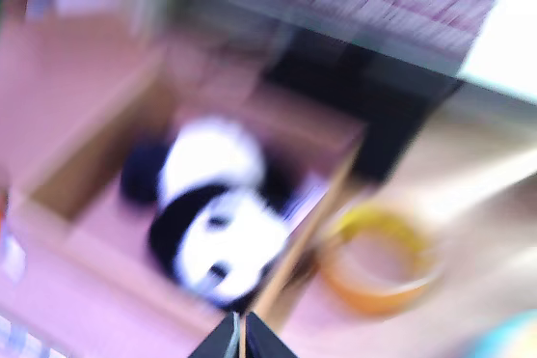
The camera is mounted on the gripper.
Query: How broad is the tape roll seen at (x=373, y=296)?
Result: 8.5 centimetres
